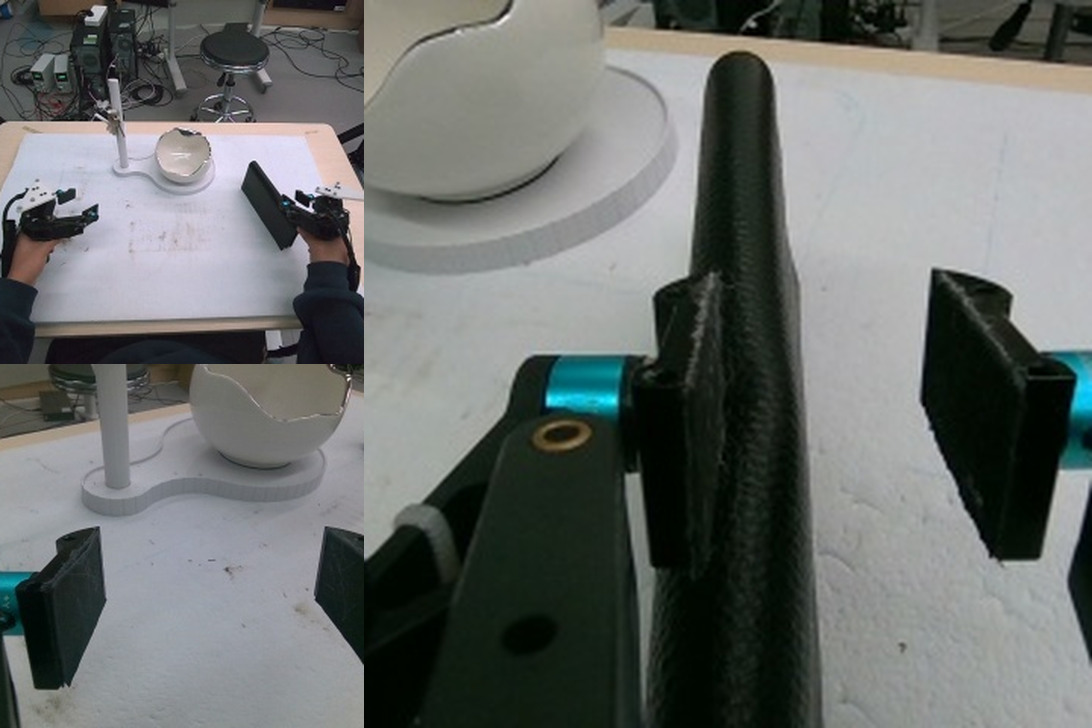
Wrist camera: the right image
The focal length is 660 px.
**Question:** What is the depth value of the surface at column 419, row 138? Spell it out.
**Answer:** Twenty-four centimetres

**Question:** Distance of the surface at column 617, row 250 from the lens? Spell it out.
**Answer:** Twenty-eight centimetres

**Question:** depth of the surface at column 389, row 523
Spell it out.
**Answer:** Twenty-one centimetres

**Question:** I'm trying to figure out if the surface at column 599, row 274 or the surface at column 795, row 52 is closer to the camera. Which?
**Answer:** The surface at column 599, row 274

